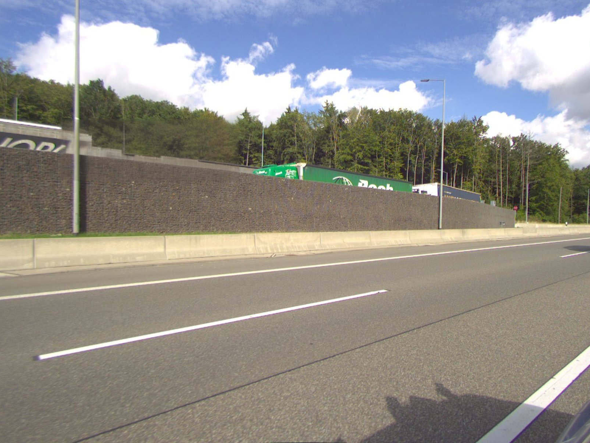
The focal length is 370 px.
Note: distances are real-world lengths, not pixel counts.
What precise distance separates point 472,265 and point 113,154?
16313 millimetres

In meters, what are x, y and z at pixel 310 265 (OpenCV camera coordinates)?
(0.49, 1.32, 11.31)

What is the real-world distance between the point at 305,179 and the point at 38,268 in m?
17.8

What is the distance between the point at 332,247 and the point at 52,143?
13.1 meters

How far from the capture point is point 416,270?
34.1 ft

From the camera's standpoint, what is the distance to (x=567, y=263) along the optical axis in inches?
481

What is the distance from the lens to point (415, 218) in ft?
91.0

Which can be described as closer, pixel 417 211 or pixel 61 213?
pixel 61 213

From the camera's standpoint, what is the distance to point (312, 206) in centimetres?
2131

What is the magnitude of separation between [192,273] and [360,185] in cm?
1612

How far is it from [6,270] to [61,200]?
4798 millimetres

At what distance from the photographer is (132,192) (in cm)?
1525

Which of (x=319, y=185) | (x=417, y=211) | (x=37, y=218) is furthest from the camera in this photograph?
(x=417, y=211)

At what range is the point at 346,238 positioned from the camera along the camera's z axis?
58.1 ft

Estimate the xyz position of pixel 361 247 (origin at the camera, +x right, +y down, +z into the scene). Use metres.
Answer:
(3.17, 1.20, 17.22)

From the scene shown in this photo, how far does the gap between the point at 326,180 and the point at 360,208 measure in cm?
410

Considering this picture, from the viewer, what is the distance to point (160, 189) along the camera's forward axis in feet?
52.2

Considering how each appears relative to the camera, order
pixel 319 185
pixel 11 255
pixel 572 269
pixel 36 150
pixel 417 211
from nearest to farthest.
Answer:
pixel 11 255 → pixel 572 269 → pixel 36 150 → pixel 319 185 → pixel 417 211

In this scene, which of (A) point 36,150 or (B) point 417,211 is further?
(B) point 417,211

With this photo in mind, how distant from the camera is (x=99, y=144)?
17417 mm

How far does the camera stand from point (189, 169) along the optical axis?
16.6 meters

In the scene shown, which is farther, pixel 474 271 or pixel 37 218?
pixel 37 218

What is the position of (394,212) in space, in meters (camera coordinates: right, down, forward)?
(7.24, -0.65, 26.21)
